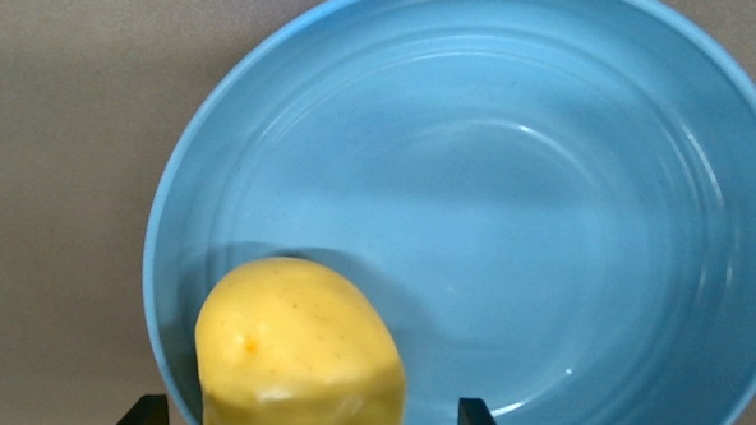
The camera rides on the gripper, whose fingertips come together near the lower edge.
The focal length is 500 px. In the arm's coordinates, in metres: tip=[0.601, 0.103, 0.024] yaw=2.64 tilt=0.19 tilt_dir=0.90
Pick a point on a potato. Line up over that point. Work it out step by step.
Potato: at (299, 391)
Spot straight below the gripper: (318, 408)
Gap right in the image ≈ -0.002 m
Gap up in the image ≈ 0.025 m
Image right, in the arm's axes = (cos(yaw), sin(yaw)) = (cos(2.64), sin(2.64)) = (-0.877, 0.481)
Image up, in the arm's axes = (-sin(yaw), cos(yaw)) = (-0.481, -0.877)
Move = gap right × image right + gap up × image up = -0.002 × (-0.877, 0.481) + 0.025 × (-0.481, -0.877) = (-0.010, -0.023) m
Target = tip + move = (0.601, 0.103) + (-0.010, -0.023) = (0.591, 0.080) m
Distance to move = √((-0.010)² + (-0.023)²) = 0.025 m
Lined up already (within 0.02 m)? 0.025 ≥ 0.02, so no
